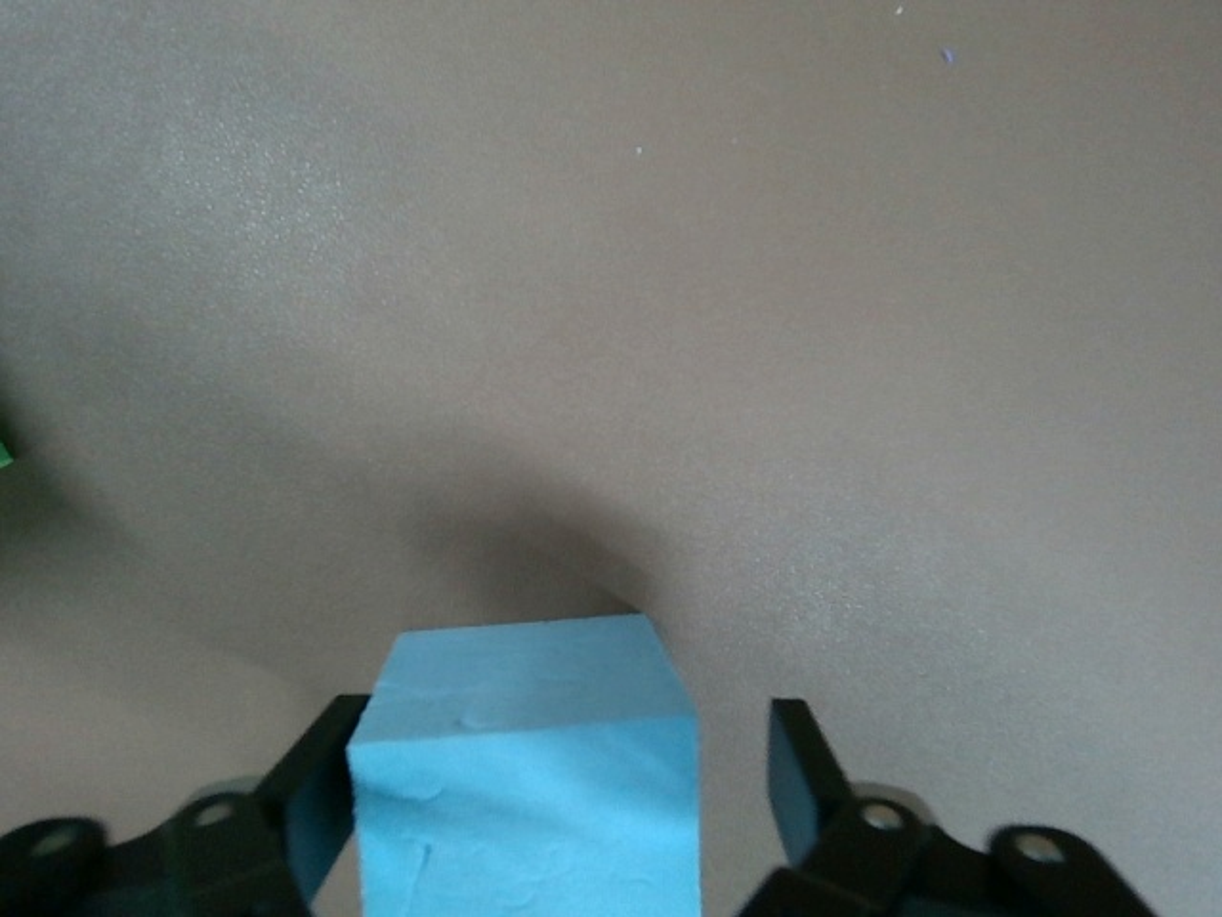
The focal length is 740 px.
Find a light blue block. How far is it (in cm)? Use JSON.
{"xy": [524, 755], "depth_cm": 12.6}
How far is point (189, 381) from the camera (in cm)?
16.9
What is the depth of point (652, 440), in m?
0.18
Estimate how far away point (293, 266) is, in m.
0.17
